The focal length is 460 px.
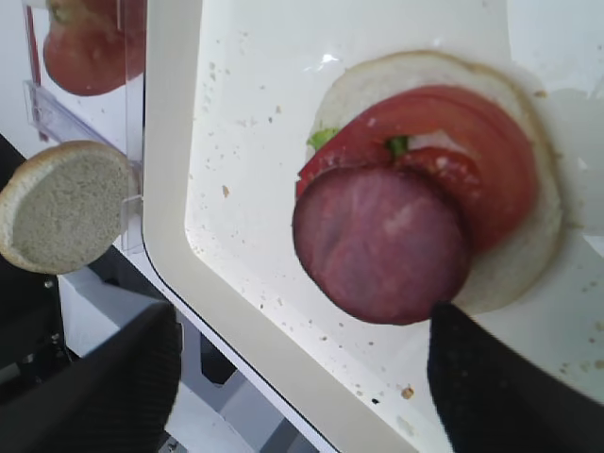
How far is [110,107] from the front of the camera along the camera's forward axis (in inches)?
11.99

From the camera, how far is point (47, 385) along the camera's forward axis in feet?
0.265

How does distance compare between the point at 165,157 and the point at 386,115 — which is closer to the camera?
the point at 386,115

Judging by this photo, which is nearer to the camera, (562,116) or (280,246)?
(562,116)

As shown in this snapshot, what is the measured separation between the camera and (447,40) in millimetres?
148

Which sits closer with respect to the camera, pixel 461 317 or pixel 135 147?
pixel 461 317

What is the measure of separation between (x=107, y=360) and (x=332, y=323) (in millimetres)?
153

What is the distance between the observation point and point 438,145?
5.54 inches

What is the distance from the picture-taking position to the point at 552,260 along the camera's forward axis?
149 mm

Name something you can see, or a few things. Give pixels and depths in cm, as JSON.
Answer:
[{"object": "tomato slice", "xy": [472, 152], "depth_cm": 13.1}]

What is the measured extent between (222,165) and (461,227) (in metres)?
0.145

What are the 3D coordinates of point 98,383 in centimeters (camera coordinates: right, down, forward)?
(-3.6, 3.0, 8.1)

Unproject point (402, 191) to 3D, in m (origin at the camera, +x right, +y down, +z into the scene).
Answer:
(0.030, -0.006, 0.139)

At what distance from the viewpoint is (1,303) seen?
0.393m

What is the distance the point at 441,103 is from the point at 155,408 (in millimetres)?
107

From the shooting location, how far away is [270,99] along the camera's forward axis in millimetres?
206

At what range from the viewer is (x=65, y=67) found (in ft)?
0.716
